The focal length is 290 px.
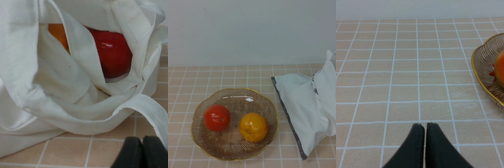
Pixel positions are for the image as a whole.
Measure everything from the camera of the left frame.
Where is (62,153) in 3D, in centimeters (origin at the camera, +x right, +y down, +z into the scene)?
(-2.3, 7.6, 32.9)

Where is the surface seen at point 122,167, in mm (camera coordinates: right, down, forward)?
(12, 26, 92)

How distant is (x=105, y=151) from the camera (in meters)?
0.328

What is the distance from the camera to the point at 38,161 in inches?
12.68

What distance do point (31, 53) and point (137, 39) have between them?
16.8 centimetres

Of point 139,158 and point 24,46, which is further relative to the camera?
point 24,46

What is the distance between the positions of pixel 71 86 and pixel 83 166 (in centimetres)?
8.6

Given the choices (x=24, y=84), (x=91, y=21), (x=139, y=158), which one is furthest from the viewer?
(x=91, y=21)

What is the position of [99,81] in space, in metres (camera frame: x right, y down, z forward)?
(0.017, -0.003, 0.343)

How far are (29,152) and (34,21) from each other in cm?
14.4

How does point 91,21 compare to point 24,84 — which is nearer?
point 24,84

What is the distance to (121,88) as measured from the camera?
0.387m

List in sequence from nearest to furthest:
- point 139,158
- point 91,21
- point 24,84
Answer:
point 139,158
point 24,84
point 91,21

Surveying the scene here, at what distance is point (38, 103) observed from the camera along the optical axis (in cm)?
24.9

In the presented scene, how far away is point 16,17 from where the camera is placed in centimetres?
26.9

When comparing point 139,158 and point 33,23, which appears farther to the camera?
point 33,23

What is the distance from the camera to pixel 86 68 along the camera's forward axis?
12.79 inches

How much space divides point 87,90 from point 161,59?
21.7cm

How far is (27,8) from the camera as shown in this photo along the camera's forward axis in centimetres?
27.1

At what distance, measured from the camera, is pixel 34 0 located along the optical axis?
0.273 m

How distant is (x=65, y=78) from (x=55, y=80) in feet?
0.050

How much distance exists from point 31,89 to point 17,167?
0.110 m

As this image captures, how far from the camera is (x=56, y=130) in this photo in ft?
1.121
